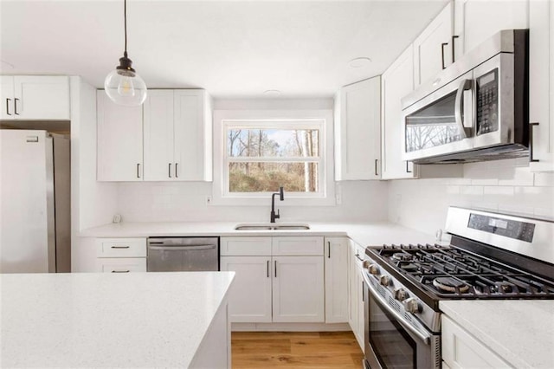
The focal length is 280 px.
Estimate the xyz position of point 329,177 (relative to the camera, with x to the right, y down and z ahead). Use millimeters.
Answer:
(577, -81, 3076)

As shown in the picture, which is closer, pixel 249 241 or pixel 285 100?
pixel 249 241

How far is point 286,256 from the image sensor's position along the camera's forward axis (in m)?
2.44

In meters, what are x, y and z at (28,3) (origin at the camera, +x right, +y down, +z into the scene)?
(-1.33, -0.96, 1.49)

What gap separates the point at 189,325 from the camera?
2.70 ft

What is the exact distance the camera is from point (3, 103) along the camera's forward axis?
7.97ft

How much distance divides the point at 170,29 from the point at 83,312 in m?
1.59

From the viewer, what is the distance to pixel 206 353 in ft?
3.01

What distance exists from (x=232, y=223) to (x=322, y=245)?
101 cm

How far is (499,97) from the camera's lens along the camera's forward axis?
100 centimetres

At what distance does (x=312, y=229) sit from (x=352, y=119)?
42.8 inches

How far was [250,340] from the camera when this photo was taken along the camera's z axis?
2383mm

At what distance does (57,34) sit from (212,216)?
1.99m

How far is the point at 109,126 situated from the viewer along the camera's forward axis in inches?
109

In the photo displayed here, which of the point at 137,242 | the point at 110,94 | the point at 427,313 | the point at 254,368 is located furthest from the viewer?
the point at 137,242

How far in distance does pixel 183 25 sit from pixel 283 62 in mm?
795

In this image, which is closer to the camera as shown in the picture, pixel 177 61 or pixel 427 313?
pixel 427 313

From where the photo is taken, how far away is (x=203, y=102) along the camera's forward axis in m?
2.80

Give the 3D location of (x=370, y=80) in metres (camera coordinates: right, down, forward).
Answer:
(0.84, -0.93, 2.50)

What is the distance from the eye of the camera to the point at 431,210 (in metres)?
2.18

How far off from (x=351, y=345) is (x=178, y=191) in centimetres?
226

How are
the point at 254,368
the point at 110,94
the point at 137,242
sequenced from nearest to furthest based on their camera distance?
1. the point at 110,94
2. the point at 254,368
3. the point at 137,242

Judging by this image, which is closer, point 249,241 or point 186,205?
point 249,241
